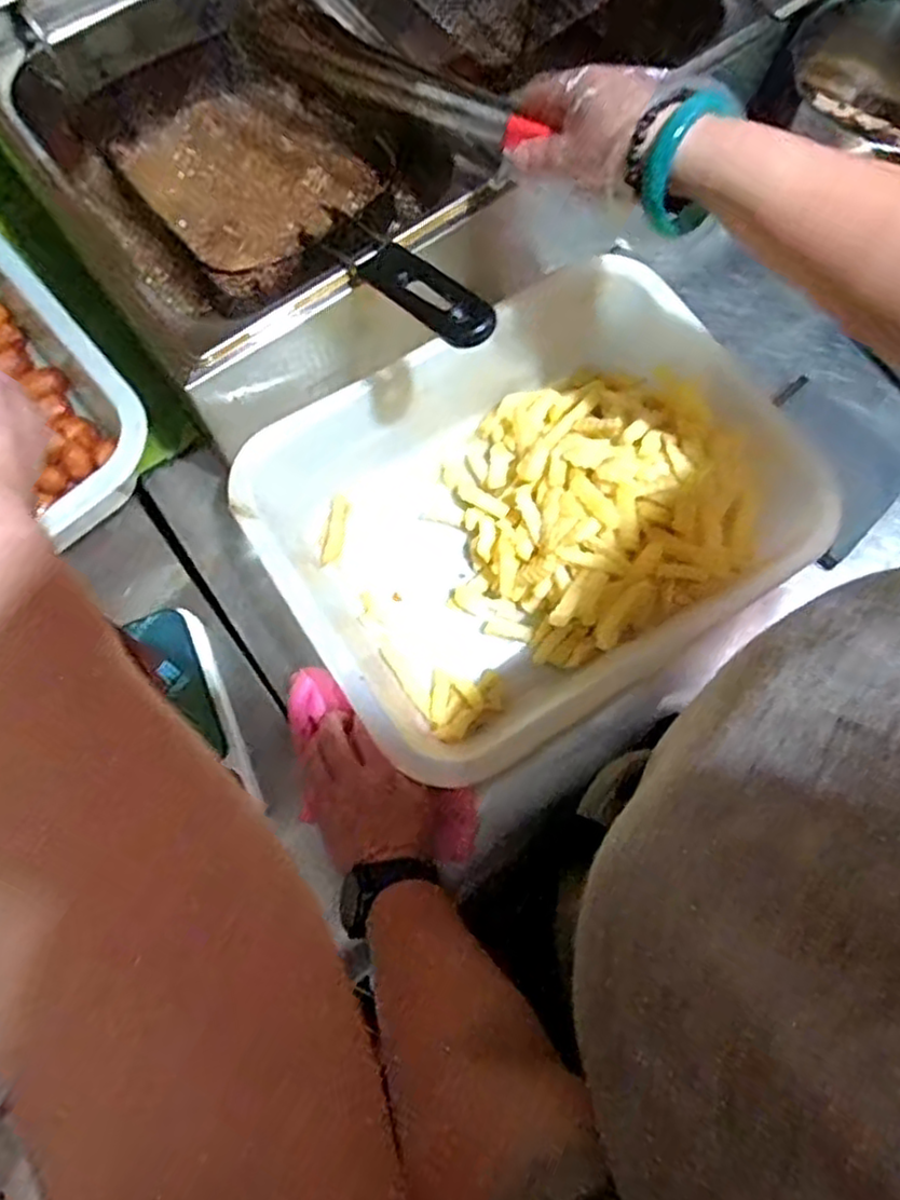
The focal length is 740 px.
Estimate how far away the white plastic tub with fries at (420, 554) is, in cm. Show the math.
Edge pixels: (317, 656), (751, 379)
Real span ≈ 39.5 cm
Apparent span = √((751 − 317)² + (656 − 379)²) = 515 px
Distance from the camera = focal length × real span / apparent span = 740 × 39.5 / 515 = 56.8 cm
